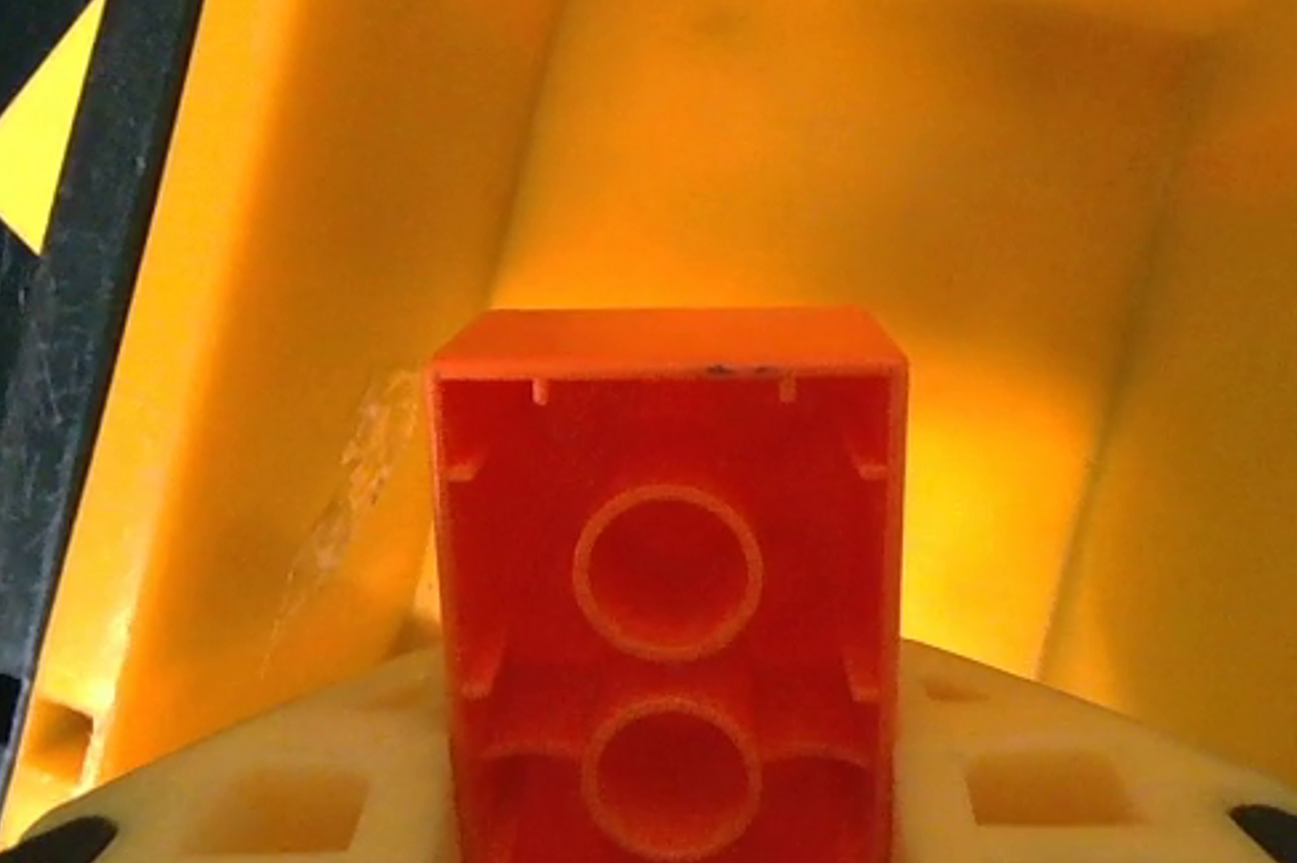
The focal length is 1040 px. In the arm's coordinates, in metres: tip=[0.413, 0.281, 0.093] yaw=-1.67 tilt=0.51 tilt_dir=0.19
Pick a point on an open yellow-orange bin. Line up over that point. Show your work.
Open yellow-orange bin: pixel (861, 59)
Where the gripper would land: (668, 693)
Gap right in the image ≈ 0.022 m
Gap up in the image ≈ 0.076 m
Image right, in the arm's axes = (cos(yaw), sin(yaw)) = (cos(-1.67), sin(-1.67)) = (-0.099, -0.995)
Image up, in the arm's axes = (-sin(yaw), cos(yaw)) = (0.995, -0.099)
Move = gap right · image right + gap up · image up = 0.022 · (-0.099, -0.995) + 0.076 · (0.995, -0.099) = (0.073, -0.029) m
New position = tip + move = (0.413, 0.281) + (0.073, -0.029) = (0.486, 0.252) m
Length of the move = √(0.073² + (-0.029)²) = 0.079 m
Lined up before moving (within 0.02 m)? 0.079 ≥ 0.02, so no
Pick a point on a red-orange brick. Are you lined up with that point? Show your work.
Red-orange brick: pixel (669, 645)
Where the gripper would land: (668, 693)
Gap right in the image ≈ 0.005 m
Gap up in the image ≈ 0.012 m
Image right, in the arm's axes = (cos(yaw), sin(yaw)) = (cos(-1.67), sin(-1.67)) = (-0.099, -0.995)
Image up, in the arm's axes = (-sin(yaw), cos(yaw)) = (0.995, -0.099)
Move = gap right · image right + gap up · image up = 0.005 · (-0.099, -0.995) + 0.012 · (0.995, -0.099) = (0.011, -0.006) m
New position = tip + move = (0.413, 0.281) + (0.011, -0.006) = (0.424, 0.275) m
Length of the move = √(0.011² + (-0.006)²) = 0.013 m
Lined up (within 0.02 m)? 0.013 < 0.02, so yes
